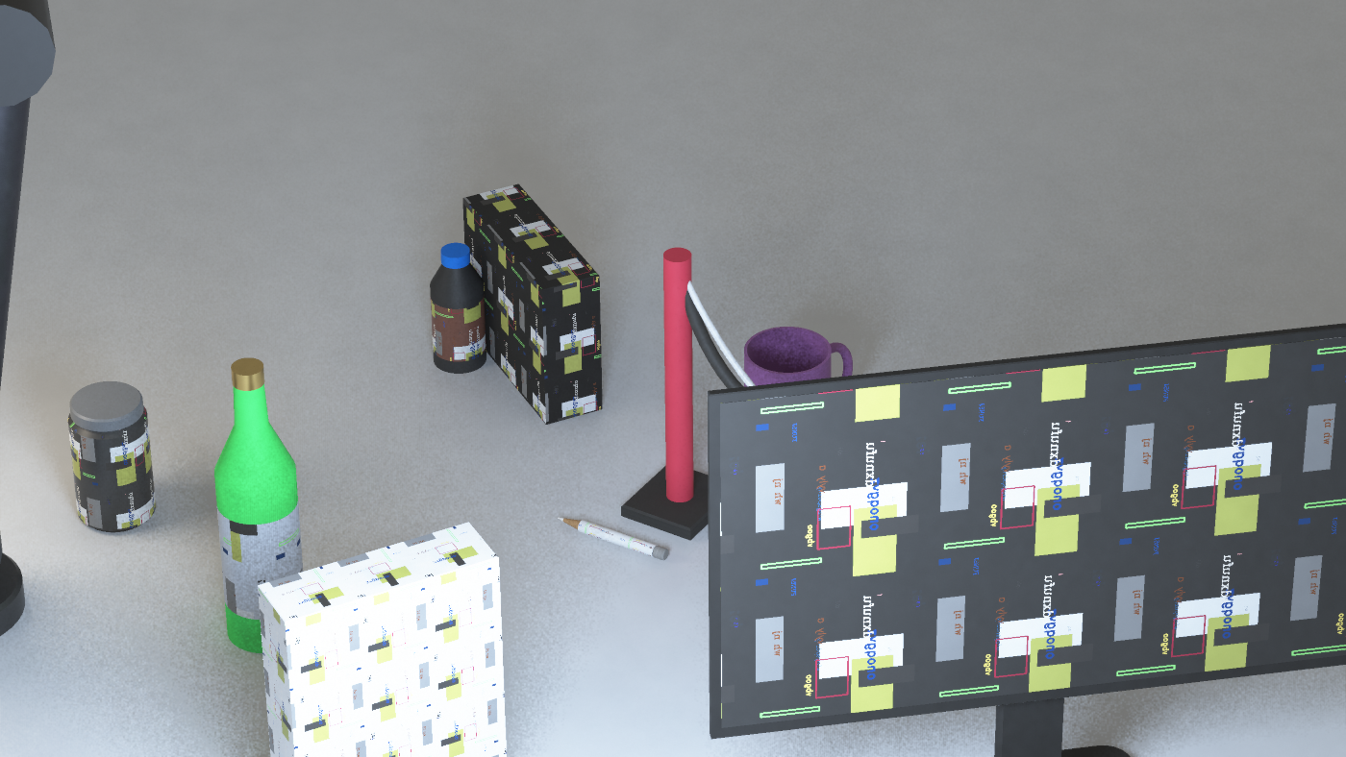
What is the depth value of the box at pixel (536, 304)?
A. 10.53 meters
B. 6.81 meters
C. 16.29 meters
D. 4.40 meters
D
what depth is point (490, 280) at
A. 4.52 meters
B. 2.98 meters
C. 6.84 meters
A
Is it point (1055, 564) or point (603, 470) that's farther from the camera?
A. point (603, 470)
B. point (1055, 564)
A
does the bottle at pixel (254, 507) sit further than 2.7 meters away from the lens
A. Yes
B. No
A
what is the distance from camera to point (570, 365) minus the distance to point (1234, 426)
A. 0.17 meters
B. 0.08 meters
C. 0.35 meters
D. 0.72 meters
D
